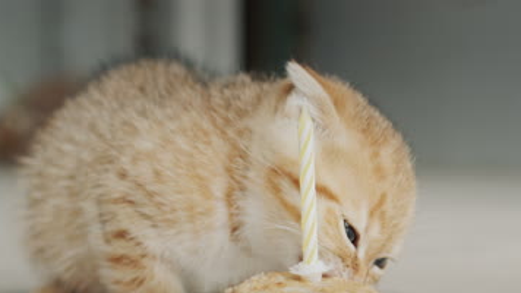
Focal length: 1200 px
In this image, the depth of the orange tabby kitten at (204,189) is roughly forty-nine centimetres.
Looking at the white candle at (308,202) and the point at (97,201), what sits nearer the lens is the white candle at (308,202).
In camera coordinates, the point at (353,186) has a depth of forty-seven centimetres.
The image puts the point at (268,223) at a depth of forty-eight centimetres.
